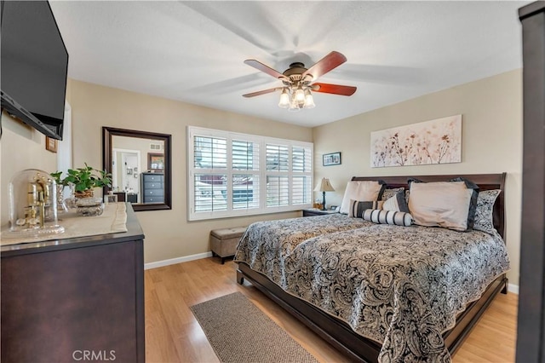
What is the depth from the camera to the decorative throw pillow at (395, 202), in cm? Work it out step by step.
Opposite edges: (382, 204), (407, 204)
Actual size across the view: about 30.6 cm
Size in the image = 407 - 382 = 25 px
Focal length: about 240 px
Depth = focal length * actual size / size in the image = 240 * 30.6 / 25 = 293.8 cm
